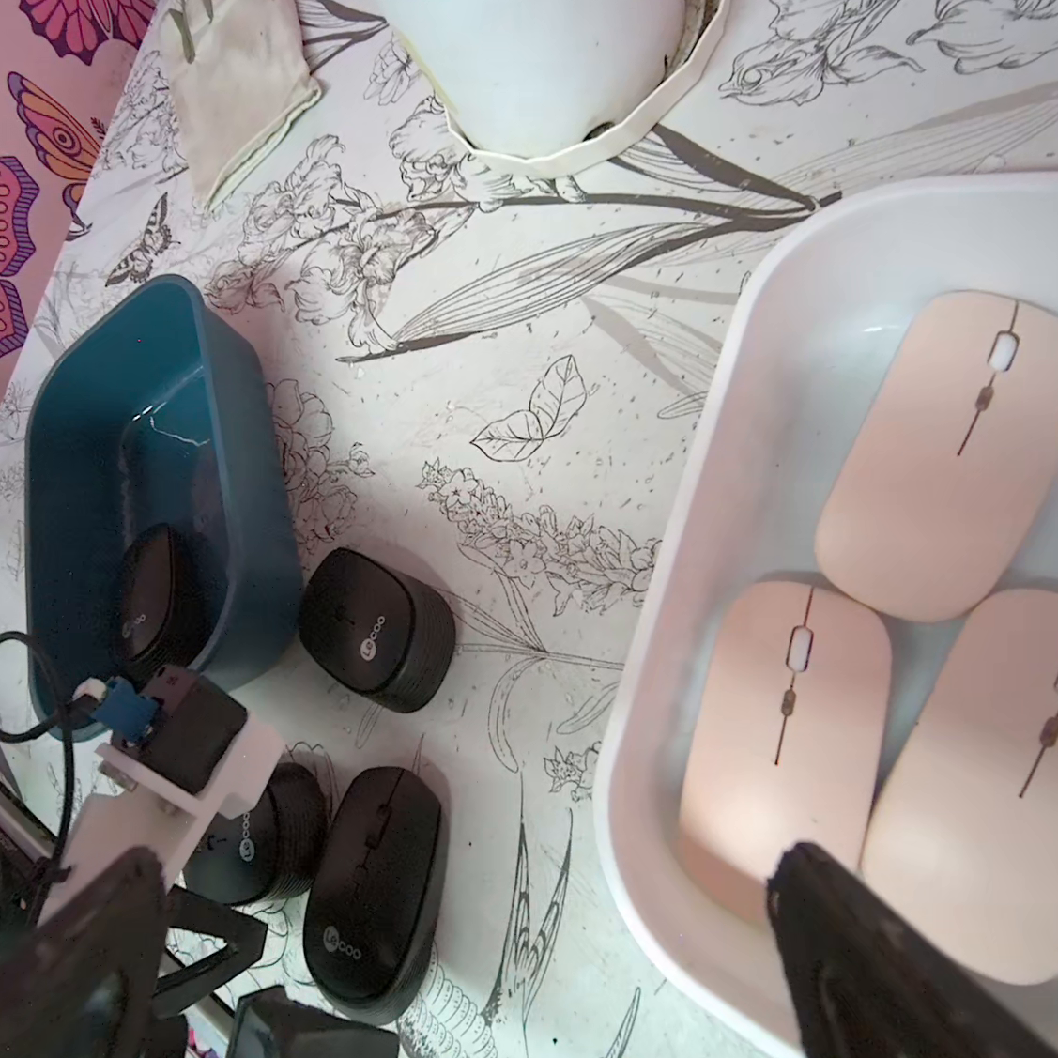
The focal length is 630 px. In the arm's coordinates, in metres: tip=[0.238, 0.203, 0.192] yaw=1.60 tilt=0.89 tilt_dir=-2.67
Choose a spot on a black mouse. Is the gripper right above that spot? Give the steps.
Black mouse: pixel (379, 881)
Spot straight below the gripper: (680, 808)
Offset right in the image ≈ -0.127 m
Offset up in the image ≈ -0.031 m
Image right, in the arm's axes = (cos(yaw), sin(yaw)) = (cos(1.60), sin(1.60)) = (-0.029, 1.000)
Image up, in the arm's axes = (-sin(yaw), cos(yaw)) = (-1.000, -0.029)
Move = offset right * image right + offset up * image up = -0.127 * (-0.029, 1.000) + (-0.031) * (-1.000, -0.029) = (0.035, -0.126) m
New position = tip + move = (0.238, 0.203) + (0.035, -0.126) = (0.273, 0.077) m
Length of the move = sqrt(0.035^2 + (-0.126)^2) = 0.131 m
Lined up (within 0.02 m)? 0.131 >= 0.02, so no
